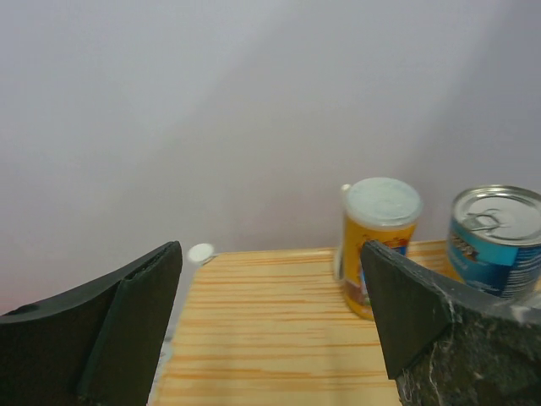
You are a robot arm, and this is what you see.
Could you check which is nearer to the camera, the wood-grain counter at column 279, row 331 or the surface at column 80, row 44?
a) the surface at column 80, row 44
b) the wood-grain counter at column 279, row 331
b) the wood-grain counter at column 279, row 331
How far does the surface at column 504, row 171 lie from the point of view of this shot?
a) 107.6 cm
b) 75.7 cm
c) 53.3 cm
c) 53.3 cm
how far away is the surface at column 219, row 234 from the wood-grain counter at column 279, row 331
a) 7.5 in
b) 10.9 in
b) 10.9 in
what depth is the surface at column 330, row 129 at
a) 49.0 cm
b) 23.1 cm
a) 49.0 cm
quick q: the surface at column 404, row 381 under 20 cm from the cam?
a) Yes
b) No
a) Yes
